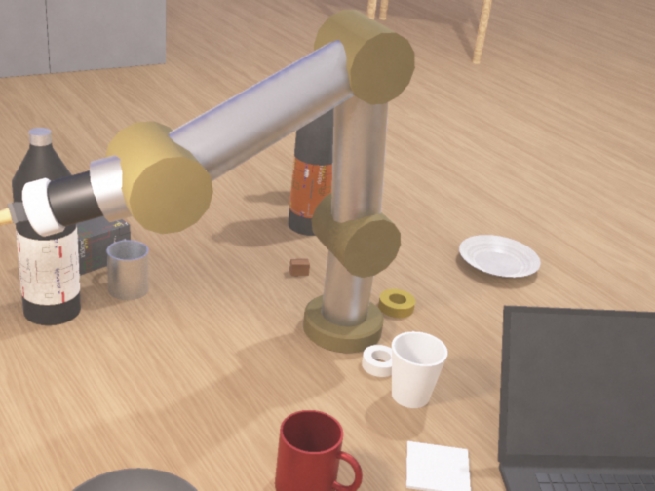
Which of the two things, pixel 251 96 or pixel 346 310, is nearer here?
pixel 251 96

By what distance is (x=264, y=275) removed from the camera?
5.033ft

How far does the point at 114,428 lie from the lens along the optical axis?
115.6cm

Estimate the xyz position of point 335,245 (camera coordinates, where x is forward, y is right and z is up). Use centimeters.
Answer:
(127.0, 1.3, -0.1)

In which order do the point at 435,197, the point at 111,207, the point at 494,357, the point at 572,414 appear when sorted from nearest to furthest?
the point at 111,207 → the point at 572,414 → the point at 494,357 → the point at 435,197

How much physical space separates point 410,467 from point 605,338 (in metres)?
0.332

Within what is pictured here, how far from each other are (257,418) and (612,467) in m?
0.505

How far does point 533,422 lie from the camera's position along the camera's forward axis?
1.162m

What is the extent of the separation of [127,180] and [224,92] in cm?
141.0

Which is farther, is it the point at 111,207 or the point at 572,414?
the point at 572,414

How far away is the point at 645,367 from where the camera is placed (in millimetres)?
1185

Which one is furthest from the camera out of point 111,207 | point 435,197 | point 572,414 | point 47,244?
point 435,197

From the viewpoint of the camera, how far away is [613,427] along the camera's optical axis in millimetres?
1175

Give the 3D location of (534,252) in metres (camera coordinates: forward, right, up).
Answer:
(1.667, 0.415, -0.015)

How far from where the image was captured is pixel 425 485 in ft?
3.646

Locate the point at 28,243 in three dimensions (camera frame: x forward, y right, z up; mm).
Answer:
(1267, -445, 4)

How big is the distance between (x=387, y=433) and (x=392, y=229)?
0.302 meters

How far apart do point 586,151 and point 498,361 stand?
3.482 feet

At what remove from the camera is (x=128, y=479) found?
1.040 metres

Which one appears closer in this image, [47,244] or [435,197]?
[47,244]

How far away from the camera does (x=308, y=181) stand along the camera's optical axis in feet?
5.319

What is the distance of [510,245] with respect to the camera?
5.570 ft

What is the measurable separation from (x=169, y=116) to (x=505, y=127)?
922mm
